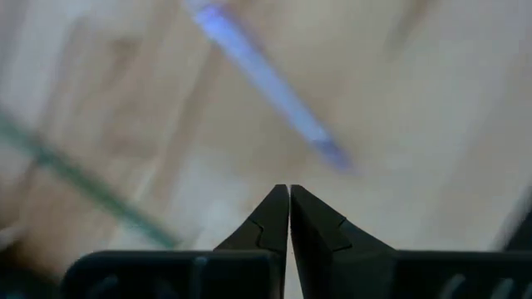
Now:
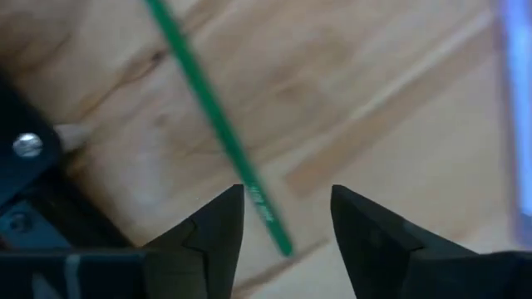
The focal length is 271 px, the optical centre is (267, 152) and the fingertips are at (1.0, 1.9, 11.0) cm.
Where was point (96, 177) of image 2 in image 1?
[37, 256]
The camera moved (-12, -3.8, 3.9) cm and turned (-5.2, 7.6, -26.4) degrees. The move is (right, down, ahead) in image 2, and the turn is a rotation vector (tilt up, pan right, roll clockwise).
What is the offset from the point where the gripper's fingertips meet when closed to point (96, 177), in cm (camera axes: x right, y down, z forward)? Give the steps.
Same point in image 1: (37, 256)
Lens distortion: small
Corrected for the turn = (37, 256) rotated by (5.2, -7.6, 26.4) degrees = (-50, 107)
Parallax in x = -50 - 96 = -146 px
Pixels from centre = -50 - 267 = -317 px
Depth = (focal length × move right - pixels from centre × move ahead) / parallax = (271 × (-12) - (-317) × 3.9) / (-146) = (-3252 - (-1236.3)) / (-146) = -2015.7 / (-146) = 13.8 cm
Right of the camera ≈ -8.9 cm
Down from the camera ≈ 1.3 cm
Offset = (right, down, depth) - fingertips = (-8.9, 1.3, 13.8) - (1.0, 1.9, 11.0) = (-9.9, -0.6, 2.8) cm
Would closing now pinch that exact spot? no
